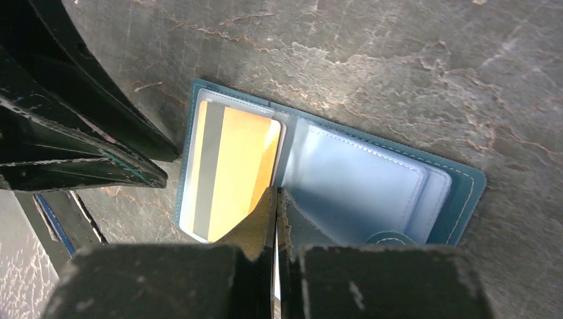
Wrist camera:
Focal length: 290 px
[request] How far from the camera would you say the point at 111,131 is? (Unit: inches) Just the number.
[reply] 7.1
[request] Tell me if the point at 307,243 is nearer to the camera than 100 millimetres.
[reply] Yep
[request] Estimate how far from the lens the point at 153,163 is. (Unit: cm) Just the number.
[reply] 17.2
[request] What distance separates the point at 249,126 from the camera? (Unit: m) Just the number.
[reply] 0.159
